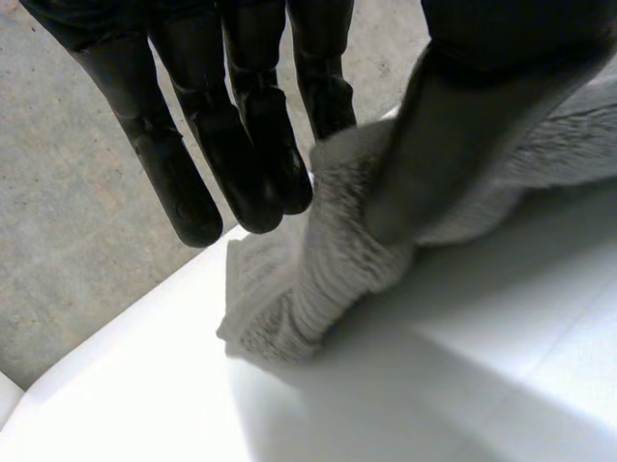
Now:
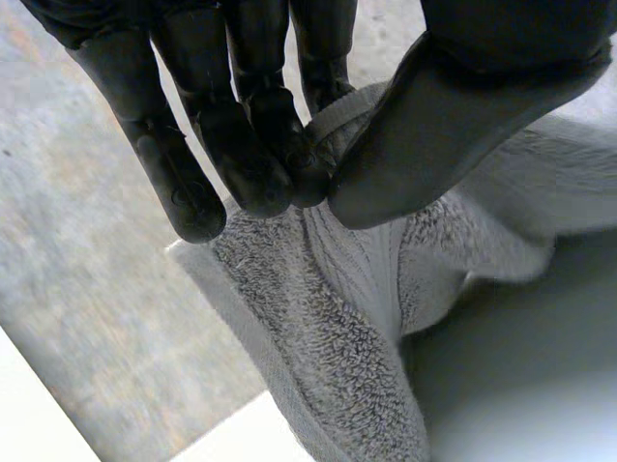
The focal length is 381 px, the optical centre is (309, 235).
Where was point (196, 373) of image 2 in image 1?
[84, 274]
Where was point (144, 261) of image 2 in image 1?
[12, 164]
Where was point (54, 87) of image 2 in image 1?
out of view
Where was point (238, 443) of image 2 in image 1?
[128, 326]
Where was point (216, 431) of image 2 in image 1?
[109, 324]
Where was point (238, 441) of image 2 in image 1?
[128, 325]
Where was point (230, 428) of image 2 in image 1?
[122, 319]
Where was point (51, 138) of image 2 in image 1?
out of view
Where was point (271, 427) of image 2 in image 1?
[158, 308]
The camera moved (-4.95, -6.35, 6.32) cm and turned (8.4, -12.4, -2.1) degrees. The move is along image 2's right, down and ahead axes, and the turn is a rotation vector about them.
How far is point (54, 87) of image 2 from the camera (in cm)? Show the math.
In image 1: out of view, so can't triangulate
Estimated depth ≈ 50.8 cm
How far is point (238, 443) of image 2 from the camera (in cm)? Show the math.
In image 1: (128, 326)
Lens distortion: small
Corrected for the turn = (128, 326) rotated by (-8.4, 12.4, 2.1) degrees = (212, 373)
Parallax in y = 373 - 443 = -70 px
Pixels from centre = 373 - 235 = 138 px
Depth = (focal length × move down - pixels from centre × move ahead) / parallax = (381 × (-6.35) - 138 × 6.32) / (-70) = (-2419.35 - 872.16) / (-70) = -3291.51 / (-70) = 47.0 cm
